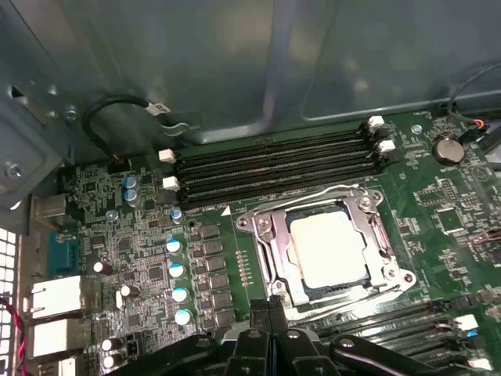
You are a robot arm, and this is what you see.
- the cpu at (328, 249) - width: 4.7 cm
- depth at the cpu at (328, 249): 19.0 cm
